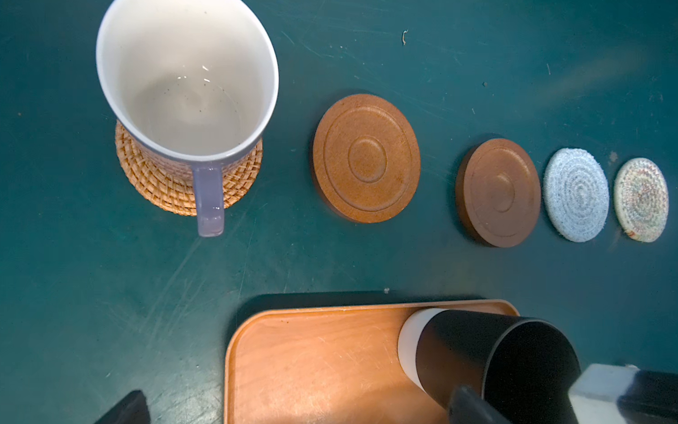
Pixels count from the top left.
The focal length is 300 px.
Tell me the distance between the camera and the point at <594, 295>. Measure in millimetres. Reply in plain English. The point at <594, 295> lies at roughly 416 millimetres from the camera.
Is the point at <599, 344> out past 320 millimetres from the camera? yes
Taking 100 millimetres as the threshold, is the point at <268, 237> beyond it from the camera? yes
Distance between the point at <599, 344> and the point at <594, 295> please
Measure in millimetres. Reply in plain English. The segment joining the point at <599, 344> and the point at <594, 295> has a length of 57 millimetres.
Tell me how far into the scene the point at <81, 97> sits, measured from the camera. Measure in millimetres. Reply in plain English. The depth of the point at <81, 97> is 192 millimetres.
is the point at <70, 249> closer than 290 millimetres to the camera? yes
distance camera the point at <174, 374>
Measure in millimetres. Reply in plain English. The picture puts the point at <174, 374> at a depth of 206 millimetres.
